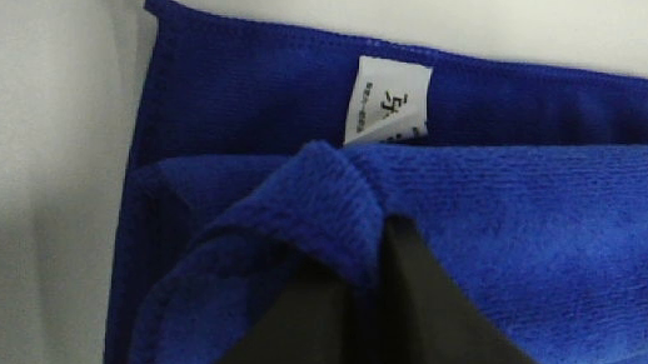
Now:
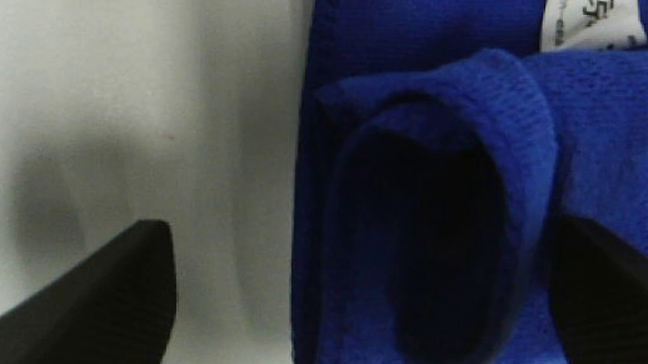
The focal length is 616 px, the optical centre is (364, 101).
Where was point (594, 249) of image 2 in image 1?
on the gripper
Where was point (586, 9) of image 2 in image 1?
[383, 103]
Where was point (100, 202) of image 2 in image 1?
out of view
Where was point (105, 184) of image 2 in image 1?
out of view
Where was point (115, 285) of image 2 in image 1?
on the gripper
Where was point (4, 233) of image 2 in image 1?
out of view
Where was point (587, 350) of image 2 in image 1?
on the gripper
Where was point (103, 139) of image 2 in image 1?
out of view
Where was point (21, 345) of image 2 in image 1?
on the gripper
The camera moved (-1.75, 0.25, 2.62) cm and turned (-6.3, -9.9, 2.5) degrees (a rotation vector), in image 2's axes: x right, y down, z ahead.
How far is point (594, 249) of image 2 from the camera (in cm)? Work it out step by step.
Same point in image 1: it moves with the camera, so can't triangulate
Depth ~ 10.4 cm
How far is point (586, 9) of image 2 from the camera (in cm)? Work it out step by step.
Same point in image 1: (383, 103)
Lens distortion: small
With the camera's turn undone = (383, 103) rotated by (6.3, 9.9, -2.5) degrees = (490, 31)
Shift in x = 490 - 586 = -96 px
Pixels from centre = 490 - 364 = 126 px
Depth = (focal length * move right - pixels from centre * move ahead) / shift = (616 * (-1.75) - 126 * 2.62) / (-96) = (-1078 - 330.12) / (-96) = -1408.12 / (-96) = 14.7 cm
